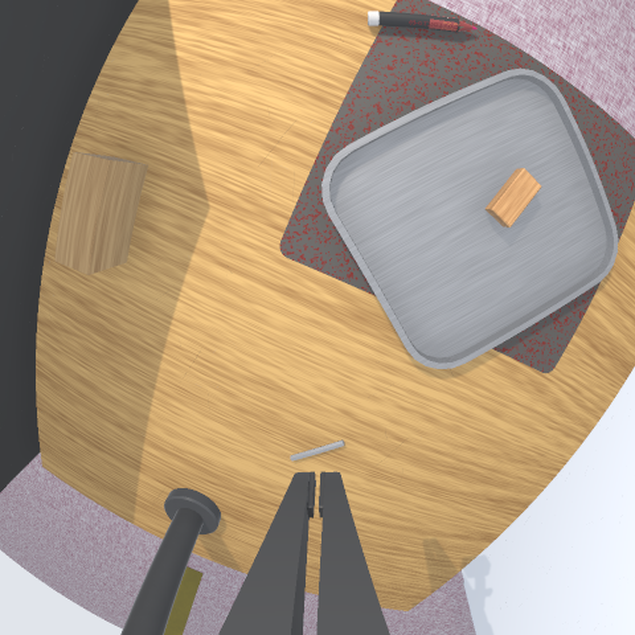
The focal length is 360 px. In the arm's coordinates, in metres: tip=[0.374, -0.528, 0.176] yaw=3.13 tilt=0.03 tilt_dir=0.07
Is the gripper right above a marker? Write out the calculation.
Marker: at (417, 21)
Going straight down, the gripper lands at: (339, 293)
Gap right in the image ≈ 0.082 m
Gap up in the image ≈ 0.282 m
Image right, in the arm's axes = (cos(yaw), sin(yaw)) = (cos(3.13), sin(3.13)) = (-1.000, 0.012)
Image up, in the arm's axes = (-sin(yaw), cos(yaw)) = (-0.012, -1.000)
Move = gap right × image right + gap up × image up = 0.082 × (-1.000, 0.012) + 0.282 × (-0.012, -1.000) = (-0.085, -0.281) m
Goal = tip + move = (0.374, -0.528) + (-0.085, -0.281) = (0.289, -0.809) m
Length of the move = √((-0.085)² + (-0.281)²) = 0.294 m
Lined up (within 0.02 m)? 0.294 ≥ 0.02, so no
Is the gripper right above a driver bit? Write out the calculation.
Driver bit: at (318, 450)
Going straight down, the gripper lands at: (339, 293)
Gap right in the image ≈ -0.032 m
Gap up in the image ≈ -0.192 m
Image right, in the arm's axes = (cos(yaw), sin(yaw)) = (cos(3.13), sin(3.13)) = (-1.000, 0.012)
Image up, in the arm's axes = (-sin(yaw), cos(yaw)) = (-0.012, -1.000)
Move = gap right × image right + gap up × image up = -0.032 × (-1.000, 0.012) + (-0.192) × (-0.012, -1.000) = (0.034, 0.192) m
Goal = tip + move = (0.374, -0.528) + (0.034, 0.192) = (0.408, -0.336) m
Length of the move = √(0.034² + 0.192²) = 0.195 m
Lined up (within 0.02 m)? 0.195 ≥ 0.02, so no
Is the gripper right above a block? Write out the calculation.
Block: at (513, 197)
Going straight down, the gripper lands at: (339, 293)
Gap right in the image ≈ 0.170 m
Gap up in the image ≈ 0.101 m
Image right, in the arm's axes = (cos(yaw), sin(yaw)) = (cos(3.13), sin(3.13)) = (-1.000, 0.012)
Image up, in the arm's axes = (-sin(yaw), cos(yaw)) = (-0.012, -1.000)
Move = gap right × image right + gap up × image up = 0.170 × (-1.000, 0.012) + 0.101 × (-0.012, -1.000) = (-0.171, -0.099) m
Goal = tip + move = (0.374, -0.528) + (-0.171, -0.099) = (0.203, -0.627) m
Length of the move = √((-0.171)² + (-0.099)²) = 0.198 m
Lined up (within 0.02 m)? 0.198 ≥ 0.02, so no
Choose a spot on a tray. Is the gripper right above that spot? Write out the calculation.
Tray: at (445, 225)
Going straight down, the gripper lands at: (339, 293)
Gap right in the image ≈ 0.105 m
Gap up in the image ≈ 0.069 m
Image right, in the arm's axes = (cos(yaw), sin(yaw)) = (cos(3.13), sin(3.13)) = (-1.000, 0.012)
Image up, in the arm's axes = (-sin(yaw), cos(yaw)) = (-0.012, -1.000)
Move = gap right × image right + gap up × image up = 0.105 × (-1.000, 0.012) + 0.069 × (-0.012, -1.000) = (-0.106, -0.068) m
Goal = tip + move = (0.374, -0.528) + (-0.106, -0.068) = (0.268, -0.596) m
Length of the move = √((-0.106)² + (-0.068)²) = 0.126 m
Lined up (within 0.02 m)? 0.126 ≥ 0.02, so no
